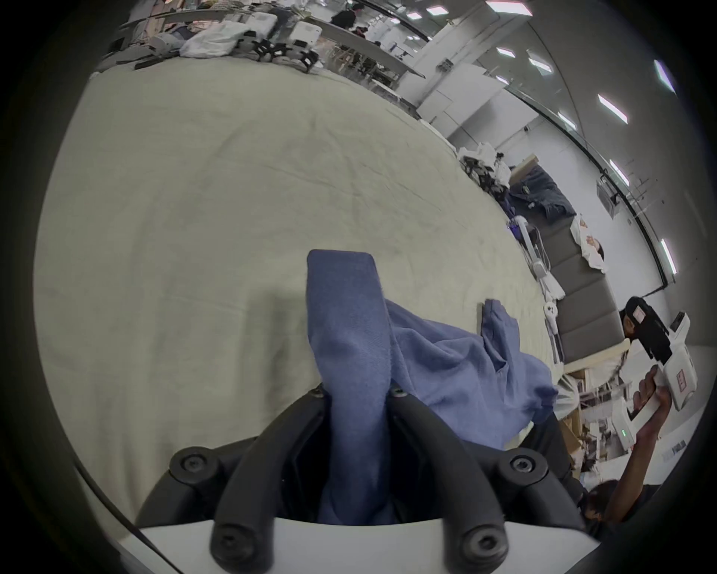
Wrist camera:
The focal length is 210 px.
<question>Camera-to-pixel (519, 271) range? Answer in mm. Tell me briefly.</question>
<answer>Somewhere near 541 mm.</answer>
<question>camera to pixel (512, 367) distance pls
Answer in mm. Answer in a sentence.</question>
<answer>It's about 204 mm away.</answer>
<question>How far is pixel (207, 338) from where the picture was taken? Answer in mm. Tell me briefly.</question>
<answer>93 mm or so.</answer>
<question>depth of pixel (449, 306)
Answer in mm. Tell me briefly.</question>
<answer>223 mm.</answer>
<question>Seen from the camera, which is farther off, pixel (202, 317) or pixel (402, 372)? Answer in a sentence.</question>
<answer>I think pixel (402, 372).</answer>
